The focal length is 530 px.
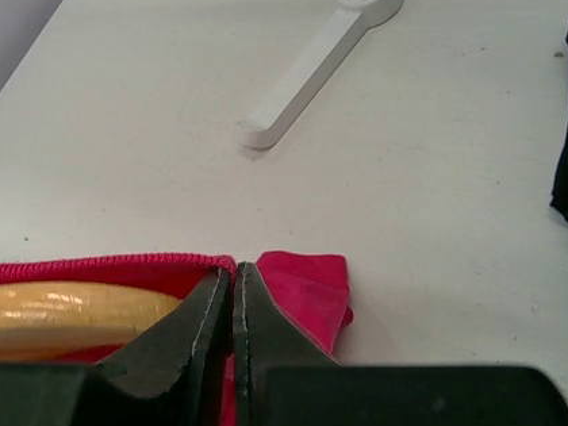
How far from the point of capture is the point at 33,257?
0.544 meters

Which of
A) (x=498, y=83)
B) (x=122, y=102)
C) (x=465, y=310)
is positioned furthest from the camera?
(x=122, y=102)

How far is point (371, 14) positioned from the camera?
482 millimetres

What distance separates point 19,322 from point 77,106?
0.561 metres

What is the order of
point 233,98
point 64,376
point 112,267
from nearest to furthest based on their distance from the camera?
1. point 64,376
2. point 112,267
3. point 233,98

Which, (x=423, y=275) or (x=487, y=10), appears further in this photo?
(x=487, y=10)

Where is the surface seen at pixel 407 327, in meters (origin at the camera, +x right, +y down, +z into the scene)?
(0.081, 0.075, 0.350)

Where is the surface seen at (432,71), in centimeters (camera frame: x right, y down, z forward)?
(12.2, -11.7, 44.2)

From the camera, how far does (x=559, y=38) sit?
0.407 m

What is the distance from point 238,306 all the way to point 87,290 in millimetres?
56

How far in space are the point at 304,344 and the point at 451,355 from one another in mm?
270

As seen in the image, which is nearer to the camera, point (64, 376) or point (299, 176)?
point (64, 376)

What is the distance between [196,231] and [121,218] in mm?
98

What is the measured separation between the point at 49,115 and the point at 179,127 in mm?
228

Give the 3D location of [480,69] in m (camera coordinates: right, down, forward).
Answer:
(0.154, -0.113, 0.423)

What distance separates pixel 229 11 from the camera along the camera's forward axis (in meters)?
0.604

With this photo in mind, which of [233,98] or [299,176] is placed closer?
[299,176]

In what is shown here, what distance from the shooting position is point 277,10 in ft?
1.859

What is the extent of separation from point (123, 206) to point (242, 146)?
13.6 cm

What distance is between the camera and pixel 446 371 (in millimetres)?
35

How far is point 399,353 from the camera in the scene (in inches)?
13.53

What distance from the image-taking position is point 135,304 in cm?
14.2

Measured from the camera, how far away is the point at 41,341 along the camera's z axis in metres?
0.143
